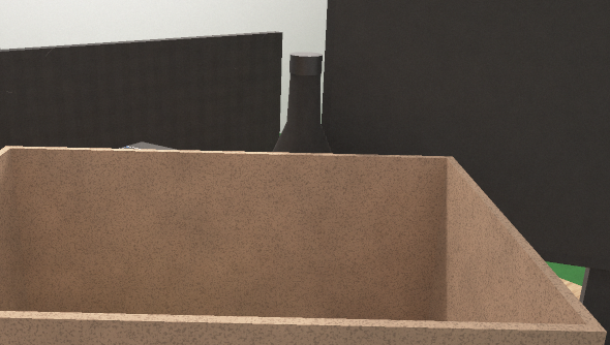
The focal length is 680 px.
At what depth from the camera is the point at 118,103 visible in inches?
40.81

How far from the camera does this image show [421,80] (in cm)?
66.3

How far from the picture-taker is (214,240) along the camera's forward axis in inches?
24.55

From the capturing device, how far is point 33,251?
0.619 m

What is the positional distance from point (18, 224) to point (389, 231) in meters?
0.342

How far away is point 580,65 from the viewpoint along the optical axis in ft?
2.038

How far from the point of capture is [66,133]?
99.0cm

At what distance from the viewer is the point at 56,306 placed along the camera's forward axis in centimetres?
63.8

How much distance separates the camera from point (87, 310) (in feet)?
2.100

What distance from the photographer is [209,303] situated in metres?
0.643

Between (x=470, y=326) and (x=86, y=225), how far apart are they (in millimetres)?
402

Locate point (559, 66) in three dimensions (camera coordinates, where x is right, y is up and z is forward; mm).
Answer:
(228, 95, 626)

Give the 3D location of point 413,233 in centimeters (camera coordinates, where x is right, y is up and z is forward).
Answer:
(9.9, -5.7, 63.0)

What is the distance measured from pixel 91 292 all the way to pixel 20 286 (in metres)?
0.065

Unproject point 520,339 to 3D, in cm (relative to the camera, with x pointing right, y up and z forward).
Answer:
(10.4, -8.1, 32.9)
